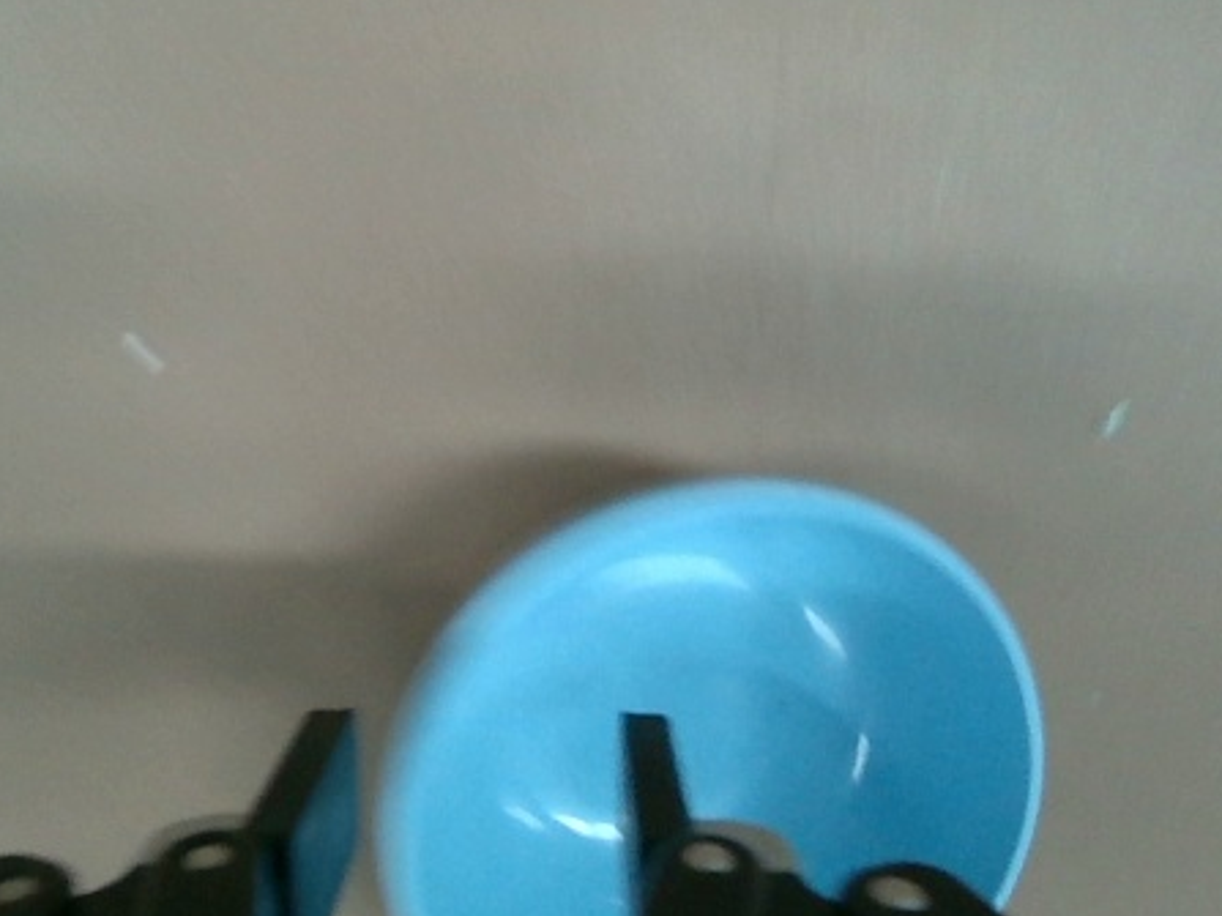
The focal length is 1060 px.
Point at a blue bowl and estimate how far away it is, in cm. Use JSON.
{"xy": [835, 668], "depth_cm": 23.0}
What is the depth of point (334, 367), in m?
0.22
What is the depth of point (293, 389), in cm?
22.1
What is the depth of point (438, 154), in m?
0.22
